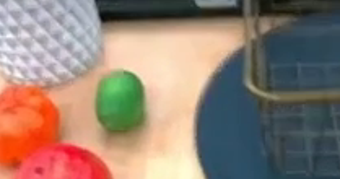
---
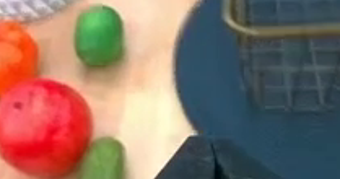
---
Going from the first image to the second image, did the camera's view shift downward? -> Yes.
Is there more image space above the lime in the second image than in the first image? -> No.
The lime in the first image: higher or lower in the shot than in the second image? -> Lower.
